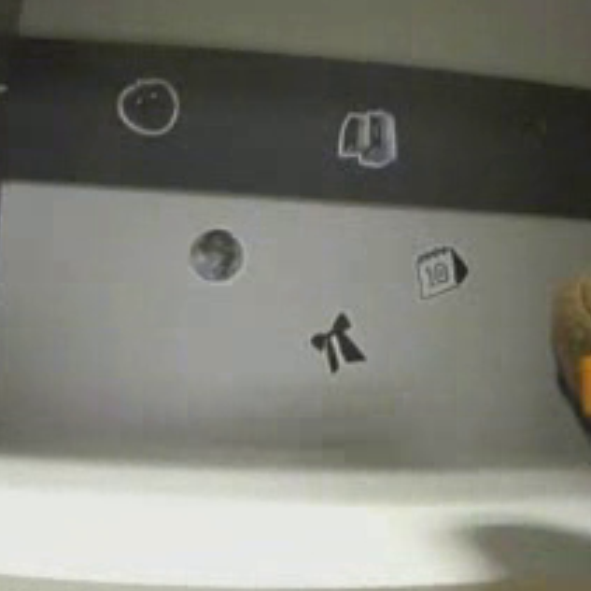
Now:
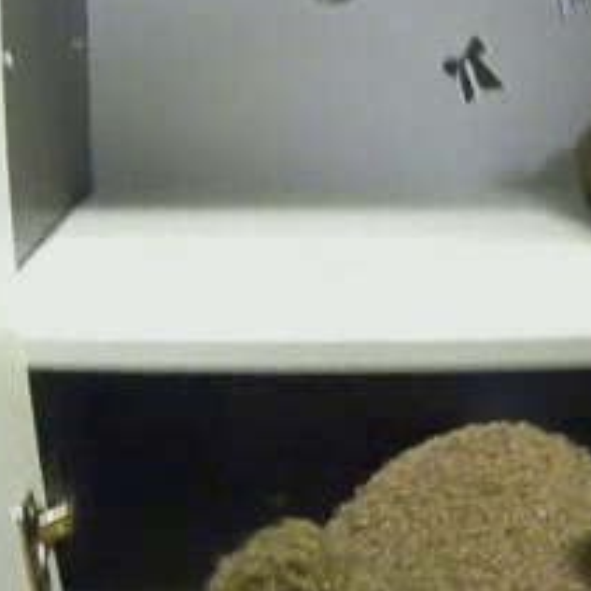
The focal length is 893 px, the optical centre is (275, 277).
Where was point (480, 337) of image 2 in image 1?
[318, 584]
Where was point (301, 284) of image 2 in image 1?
[167, 533]
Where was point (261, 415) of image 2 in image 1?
out of view
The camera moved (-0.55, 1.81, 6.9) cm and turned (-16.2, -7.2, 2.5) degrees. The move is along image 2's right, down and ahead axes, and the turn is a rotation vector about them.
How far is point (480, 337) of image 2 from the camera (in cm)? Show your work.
Match in image 1: (318, 584)
Lens distortion: too large to triangulate
Depth ≈ 34.5 cm
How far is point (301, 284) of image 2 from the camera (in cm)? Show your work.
Match in image 1: (167, 533)
Lens distortion: too large to triangulate
Depth ≈ 41.0 cm
